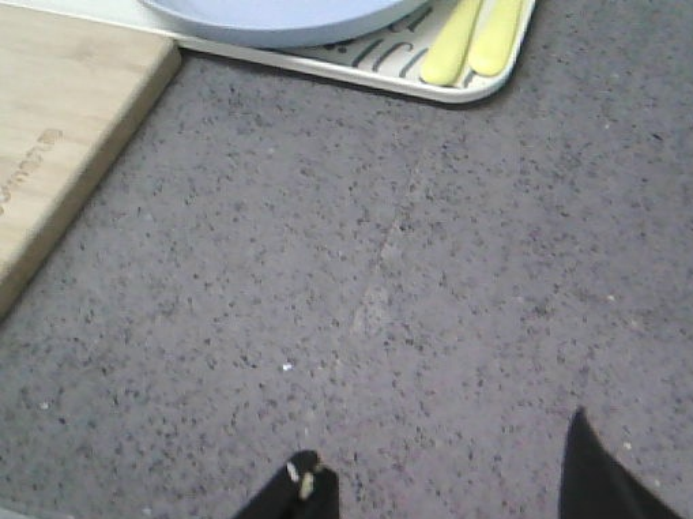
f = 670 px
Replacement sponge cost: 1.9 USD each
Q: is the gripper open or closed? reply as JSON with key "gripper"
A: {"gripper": "open"}
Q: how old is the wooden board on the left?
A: Can't tell the board's age from a photo.
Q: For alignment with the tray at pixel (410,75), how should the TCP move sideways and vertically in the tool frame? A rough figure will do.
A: left: 17 millimetres, then up: 62 millimetres
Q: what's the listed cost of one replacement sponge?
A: One replacement sponge is listed at 1.9 USD.
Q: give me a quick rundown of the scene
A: A dark grey speckled surface fills most of the view, with part of a light wooden board at the left. At the top there's a pale tray holding a light blue rounded item and two yellow-green handle-like pieces. Dark gripper tips show at the bottom edge.
